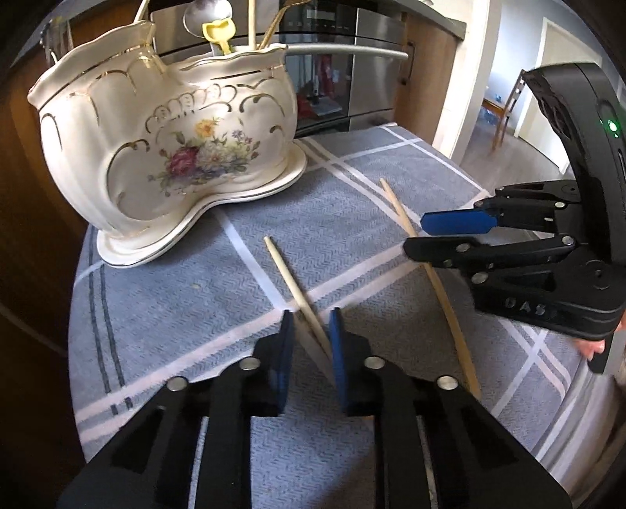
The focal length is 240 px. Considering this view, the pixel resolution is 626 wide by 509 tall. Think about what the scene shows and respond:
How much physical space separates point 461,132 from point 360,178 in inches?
39.02

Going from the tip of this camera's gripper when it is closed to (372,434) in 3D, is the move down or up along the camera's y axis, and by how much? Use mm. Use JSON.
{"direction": "down", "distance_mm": 52}

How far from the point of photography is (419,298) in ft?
0.461

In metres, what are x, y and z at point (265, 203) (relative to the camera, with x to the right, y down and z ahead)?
(-0.039, -0.045, 0.188)

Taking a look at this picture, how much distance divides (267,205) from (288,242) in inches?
1.69

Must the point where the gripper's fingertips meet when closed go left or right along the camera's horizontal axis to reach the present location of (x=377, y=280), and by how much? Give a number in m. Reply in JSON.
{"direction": "right", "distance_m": 0.041}

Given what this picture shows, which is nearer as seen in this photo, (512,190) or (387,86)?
(512,190)

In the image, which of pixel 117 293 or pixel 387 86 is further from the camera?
pixel 387 86

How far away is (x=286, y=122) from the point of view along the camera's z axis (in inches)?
5.34

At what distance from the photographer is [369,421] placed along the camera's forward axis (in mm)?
98

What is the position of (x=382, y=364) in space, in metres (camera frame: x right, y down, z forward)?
(0.024, 0.037, 0.076)

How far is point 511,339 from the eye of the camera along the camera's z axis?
11.9 cm

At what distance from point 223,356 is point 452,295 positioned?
0.147m

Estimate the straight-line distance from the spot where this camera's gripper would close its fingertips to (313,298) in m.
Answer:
0.015

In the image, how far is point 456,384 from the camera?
0.201 feet

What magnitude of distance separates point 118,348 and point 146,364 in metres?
0.028

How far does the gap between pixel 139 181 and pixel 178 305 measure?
0.078 m

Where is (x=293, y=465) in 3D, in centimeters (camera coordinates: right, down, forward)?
(-1.0, 9.9, 8.3)

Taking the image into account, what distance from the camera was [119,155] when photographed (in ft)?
0.257

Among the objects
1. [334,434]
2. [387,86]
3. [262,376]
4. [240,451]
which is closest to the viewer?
[240,451]

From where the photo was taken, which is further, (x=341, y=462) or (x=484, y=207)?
(x=484, y=207)

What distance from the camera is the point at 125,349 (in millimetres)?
110

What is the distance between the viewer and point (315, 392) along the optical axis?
108 mm

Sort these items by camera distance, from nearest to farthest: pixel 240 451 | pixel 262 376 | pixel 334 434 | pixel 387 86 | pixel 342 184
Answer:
pixel 240 451
pixel 262 376
pixel 334 434
pixel 342 184
pixel 387 86

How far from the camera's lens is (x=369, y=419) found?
9.9 cm

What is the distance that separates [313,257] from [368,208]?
0.217 feet

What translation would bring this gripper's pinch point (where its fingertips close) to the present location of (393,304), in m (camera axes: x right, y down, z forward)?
(0.049, -0.007, 0.008)
